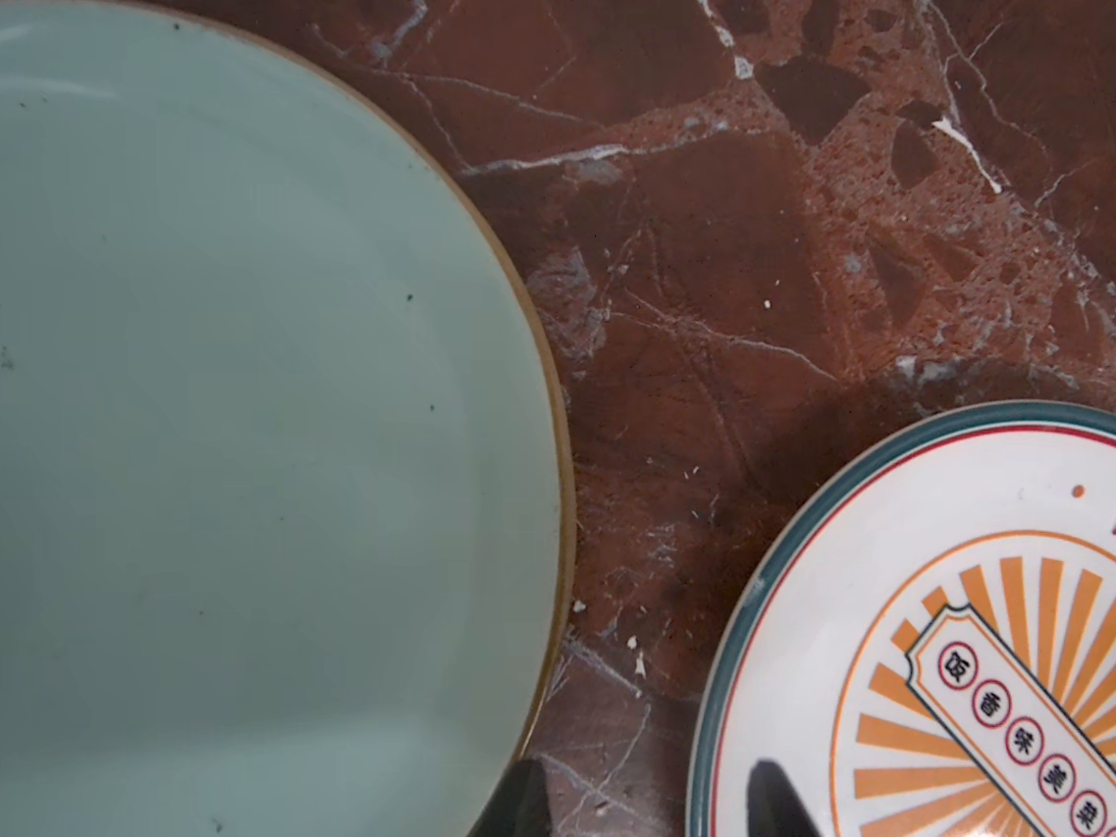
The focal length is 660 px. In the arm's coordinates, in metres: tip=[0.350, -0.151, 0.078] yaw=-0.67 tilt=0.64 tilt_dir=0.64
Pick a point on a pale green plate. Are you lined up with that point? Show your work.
Pale green plate: pixel (179, 453)
Going straight down, the gripper lands at: (605, 689)
Offset right in the picture ≈ -0.093 m
Offset up in the picture ≈ 0.051 m
Picture right, in the arm's axes = (cos(yaw), sin(yaw)) = (cos(-0.67), sin(-0.67)) = (0.784, -0.621)
Picture up, in the arm's axes = (-sin(yaw), cos(yaw)) = (0.621, 0.784)
Move = offset right * picture right + offset up * picture up = -0.093 * (0.784, -0.621) + 0.051 * (0.621, 0.784) = (-0.041, 0.098) m
New position = tip + move = (0.350, -0.151) + (-0.041, 0.098) = (0.309, -0.053) m
Length of the move = sqrt((-0.041)^2 + 0.098^2) = 0.106 m
Lined up (within 0.02 m)? 0.106 >= 0.02, so no
